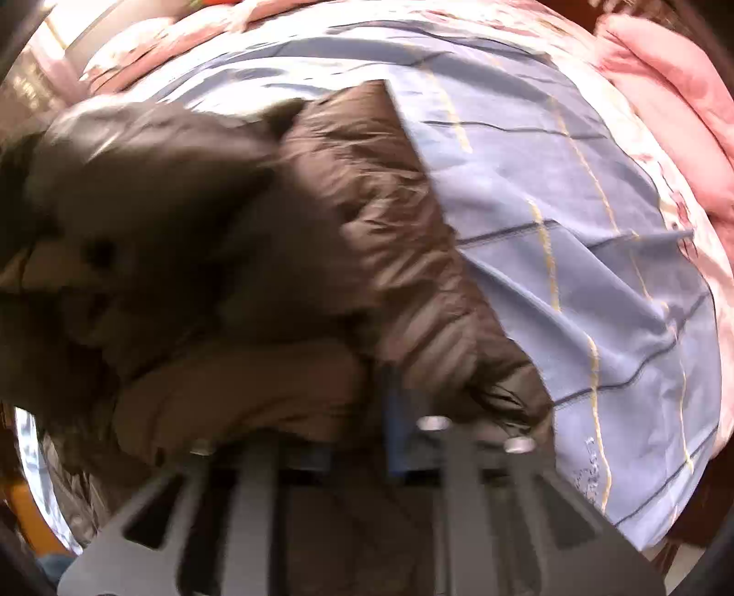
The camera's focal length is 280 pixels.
Depth of the spot at pixel [467, 286] from the viewer, in inches?
5.8 inches.
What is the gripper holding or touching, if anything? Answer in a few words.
A brown puffer jacket
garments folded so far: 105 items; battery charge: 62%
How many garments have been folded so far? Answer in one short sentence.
So far, 105 items have been folded.
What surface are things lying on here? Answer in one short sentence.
They are on a bed covered with a blue sheet with dark and yellow lines.
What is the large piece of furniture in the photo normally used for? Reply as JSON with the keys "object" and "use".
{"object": "bed", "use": "sleeping or resting on"}
